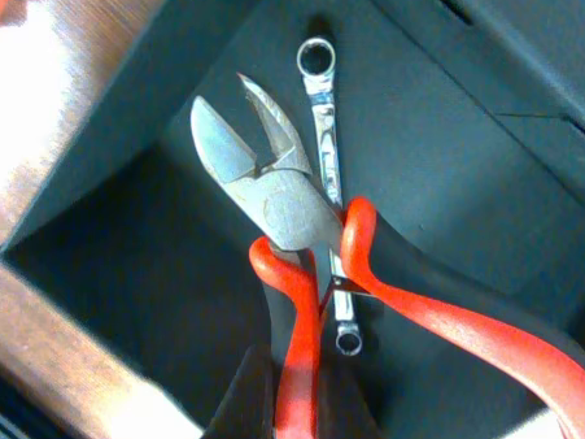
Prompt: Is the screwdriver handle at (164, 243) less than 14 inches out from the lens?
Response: no screwdriver handle in view

